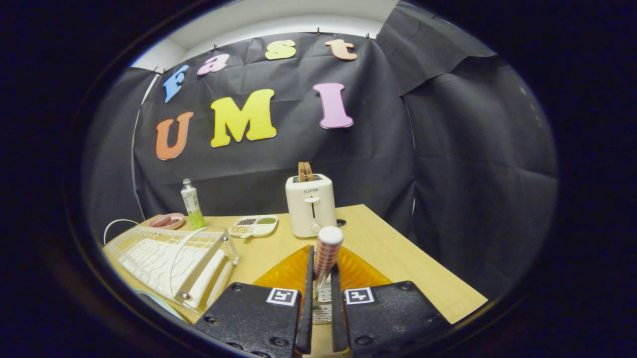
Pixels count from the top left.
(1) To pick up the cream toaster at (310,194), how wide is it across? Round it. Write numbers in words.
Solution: twelve centimetres
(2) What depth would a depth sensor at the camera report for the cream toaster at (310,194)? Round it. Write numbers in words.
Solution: thirty-eight centimetres
